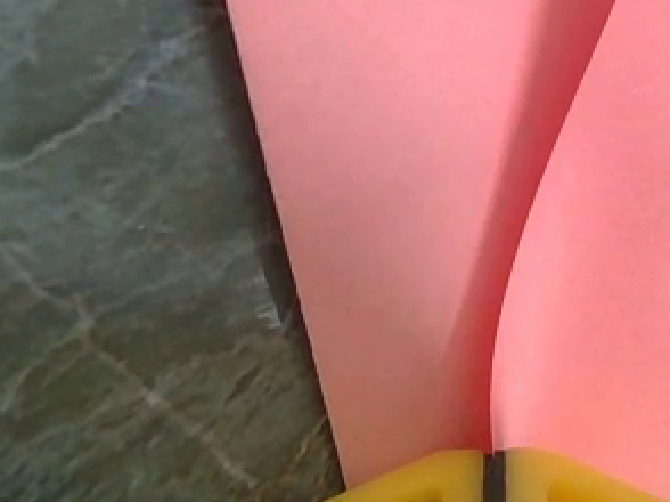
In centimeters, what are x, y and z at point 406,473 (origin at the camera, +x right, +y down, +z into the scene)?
(0.7, 2.1, 8.6)

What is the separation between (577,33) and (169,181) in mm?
44

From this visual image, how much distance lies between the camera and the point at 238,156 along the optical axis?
0.07 metres

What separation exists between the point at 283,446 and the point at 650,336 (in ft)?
0.15

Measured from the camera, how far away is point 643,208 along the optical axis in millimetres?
97

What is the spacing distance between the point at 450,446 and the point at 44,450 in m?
0.04

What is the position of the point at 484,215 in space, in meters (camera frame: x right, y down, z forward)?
(0.015, -0.003, 0.087)

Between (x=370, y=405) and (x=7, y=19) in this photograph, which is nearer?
(x=7, y=19)

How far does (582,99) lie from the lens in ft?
0.29

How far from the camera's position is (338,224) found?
0.257 ft

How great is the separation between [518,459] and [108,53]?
0.173 feet

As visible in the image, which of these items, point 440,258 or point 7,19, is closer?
point 7,19

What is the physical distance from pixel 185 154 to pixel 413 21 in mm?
23

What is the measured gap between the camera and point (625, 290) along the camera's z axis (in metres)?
0.10

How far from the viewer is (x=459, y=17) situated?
8.0 cm

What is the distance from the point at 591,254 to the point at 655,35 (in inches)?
1.00

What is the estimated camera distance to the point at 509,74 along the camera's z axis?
0.08 m

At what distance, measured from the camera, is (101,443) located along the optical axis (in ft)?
0.23

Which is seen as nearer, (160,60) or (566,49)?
(160,60)

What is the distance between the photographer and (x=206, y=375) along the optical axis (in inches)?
2.97

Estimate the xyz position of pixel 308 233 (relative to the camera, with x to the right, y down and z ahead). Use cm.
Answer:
(-0.2, -0.2, 7.7)
